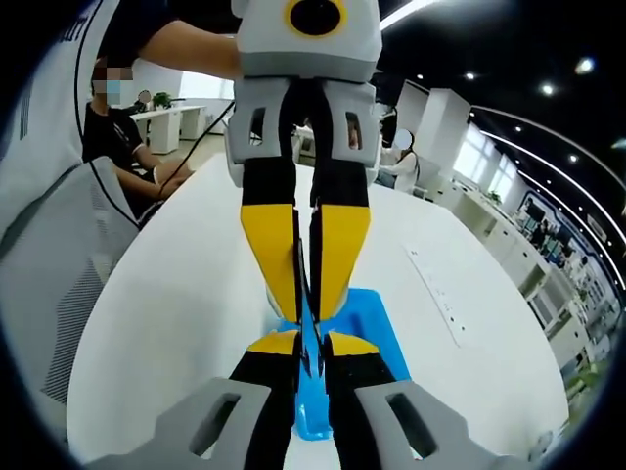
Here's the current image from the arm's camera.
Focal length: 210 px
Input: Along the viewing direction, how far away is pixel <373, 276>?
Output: Pixel <373, 276> sits about 364mm away.
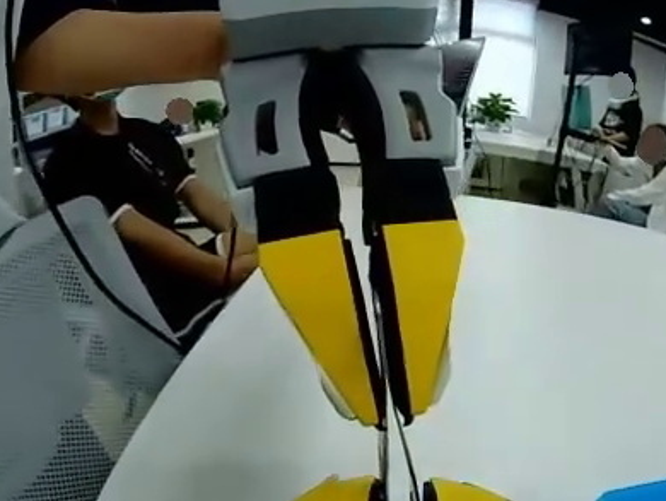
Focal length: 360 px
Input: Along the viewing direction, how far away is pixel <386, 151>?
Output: Pixel <386, 151> sits about 102mm away.
